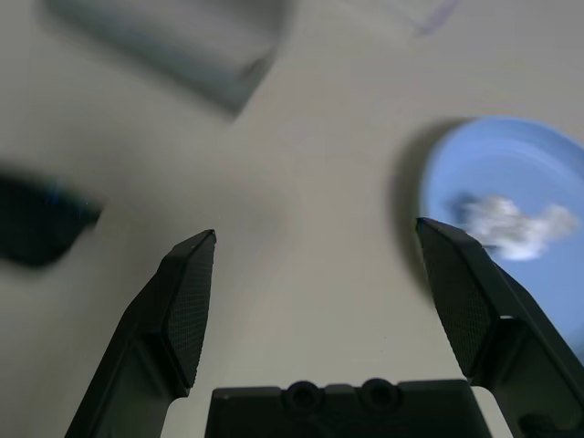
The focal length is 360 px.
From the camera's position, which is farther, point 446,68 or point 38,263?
point 446,68

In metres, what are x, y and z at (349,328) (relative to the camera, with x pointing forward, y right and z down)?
(0.247, 0.043, 0.076)

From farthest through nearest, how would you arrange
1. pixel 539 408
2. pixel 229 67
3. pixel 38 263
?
pixel 229 67 → pixel 38 263 → pixel 539 408

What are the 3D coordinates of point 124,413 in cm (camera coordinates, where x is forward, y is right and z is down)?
(7.2, -3.3, 3.9)

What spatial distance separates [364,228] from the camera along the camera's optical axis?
0.273m

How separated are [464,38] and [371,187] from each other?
0.706ft

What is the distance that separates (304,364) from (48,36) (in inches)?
11.41

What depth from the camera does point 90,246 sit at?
0.221 meters

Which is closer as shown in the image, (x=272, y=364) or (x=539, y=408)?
(x=539, y=408)

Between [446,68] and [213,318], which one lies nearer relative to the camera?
[213,318]

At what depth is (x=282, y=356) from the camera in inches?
9.06

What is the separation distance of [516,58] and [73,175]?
0.432m

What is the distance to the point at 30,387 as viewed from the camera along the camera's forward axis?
192 millimetres

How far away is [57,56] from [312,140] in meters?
0.194

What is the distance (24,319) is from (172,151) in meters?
0.135

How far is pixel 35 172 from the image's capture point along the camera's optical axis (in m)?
0.225

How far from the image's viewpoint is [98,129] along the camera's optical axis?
244 mm

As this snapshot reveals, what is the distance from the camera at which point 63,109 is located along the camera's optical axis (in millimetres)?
241

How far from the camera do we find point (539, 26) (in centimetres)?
40.0

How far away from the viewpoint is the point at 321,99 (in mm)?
300

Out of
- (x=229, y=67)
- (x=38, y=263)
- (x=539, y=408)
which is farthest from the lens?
(x=229, y=67)

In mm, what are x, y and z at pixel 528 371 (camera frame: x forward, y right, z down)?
(74, 50, 32)

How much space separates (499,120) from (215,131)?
0.240m
